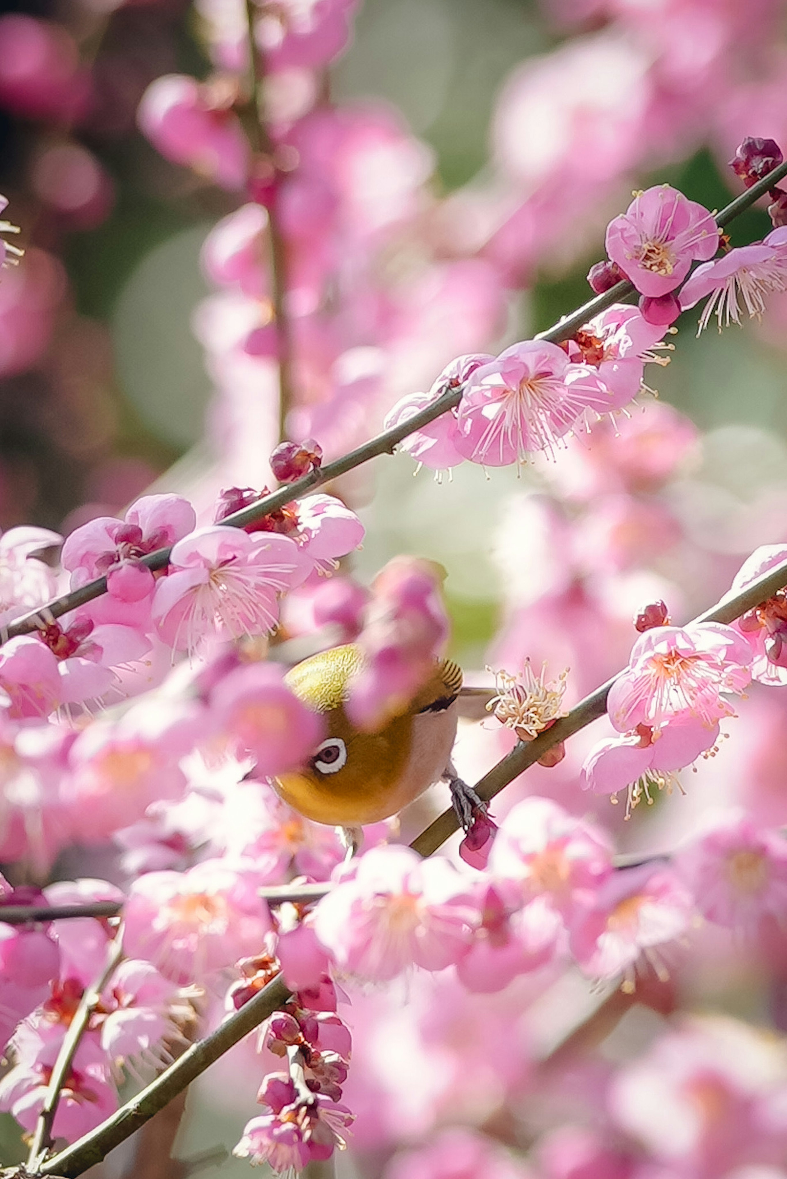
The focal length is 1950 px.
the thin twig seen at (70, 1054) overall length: 0.050 m
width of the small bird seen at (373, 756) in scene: 0.039 m
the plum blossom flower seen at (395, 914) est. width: 0.029 m
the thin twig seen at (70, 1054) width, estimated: 0.003 m
